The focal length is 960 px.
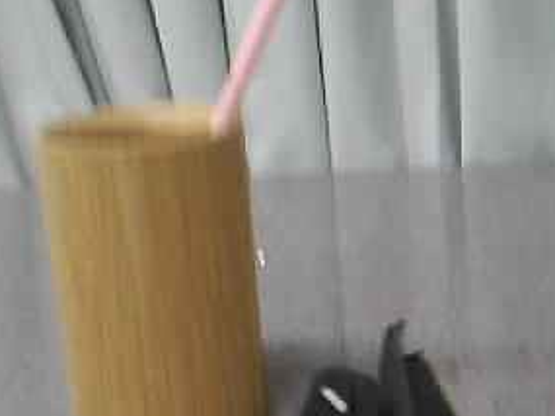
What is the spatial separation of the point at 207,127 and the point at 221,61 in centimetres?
39.3

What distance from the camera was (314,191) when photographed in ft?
2.503

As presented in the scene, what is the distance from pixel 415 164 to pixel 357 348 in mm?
354

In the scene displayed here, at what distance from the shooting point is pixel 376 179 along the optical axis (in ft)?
2.574

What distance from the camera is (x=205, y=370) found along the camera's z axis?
1.253 ft

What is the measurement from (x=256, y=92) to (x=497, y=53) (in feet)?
0.655

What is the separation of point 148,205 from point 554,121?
0.503m

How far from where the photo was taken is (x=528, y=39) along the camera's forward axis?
75.4cm

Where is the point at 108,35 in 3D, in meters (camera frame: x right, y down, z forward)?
(-0.137, -0.140, 0.788)

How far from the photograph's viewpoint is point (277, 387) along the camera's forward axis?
448 mm

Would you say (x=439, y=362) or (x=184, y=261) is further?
(x=439, y=362)

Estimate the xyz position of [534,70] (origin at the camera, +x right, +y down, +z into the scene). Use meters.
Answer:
(0.208, -0.111, 0.761)

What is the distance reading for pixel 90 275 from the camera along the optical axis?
1.209ft

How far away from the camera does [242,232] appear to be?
388 millimetres

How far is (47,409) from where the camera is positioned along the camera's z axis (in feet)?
1.486

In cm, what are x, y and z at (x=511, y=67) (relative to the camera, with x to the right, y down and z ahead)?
(18.9, -11.4, 76.1)

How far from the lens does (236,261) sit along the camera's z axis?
0.386 meters

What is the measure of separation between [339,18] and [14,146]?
30.7 centimetres

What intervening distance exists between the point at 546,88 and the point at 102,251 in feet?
1.658

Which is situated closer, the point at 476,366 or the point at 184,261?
the point at 184,261
